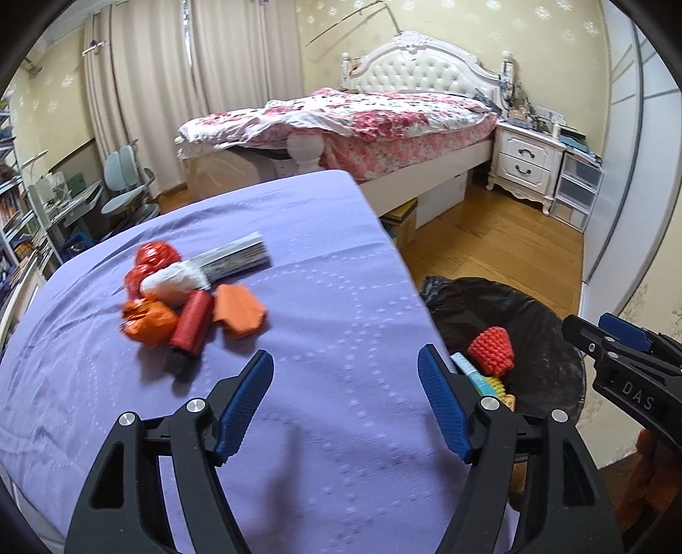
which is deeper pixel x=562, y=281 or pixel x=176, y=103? Pixel x=176, y=103.
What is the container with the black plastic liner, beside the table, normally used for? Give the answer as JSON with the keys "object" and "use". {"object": "bin with a black liner", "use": "holding rubbish"}
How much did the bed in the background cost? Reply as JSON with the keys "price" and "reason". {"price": null, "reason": "The photo doesn't show what the bed cost, so I can't tell."}
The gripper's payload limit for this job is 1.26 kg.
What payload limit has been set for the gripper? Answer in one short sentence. The gripper's payload limit is 1.26 kg.
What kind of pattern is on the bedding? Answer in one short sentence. The bedding has a red and pink floral pattern on a pale background.
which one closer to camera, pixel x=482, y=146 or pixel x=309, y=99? Pixel x=482, y=146.
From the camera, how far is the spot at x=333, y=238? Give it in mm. 251 mm.
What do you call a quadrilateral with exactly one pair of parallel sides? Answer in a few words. A trapezoid, or trapezium
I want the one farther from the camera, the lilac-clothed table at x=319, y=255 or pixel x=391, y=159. Pixel x=391, y=159.
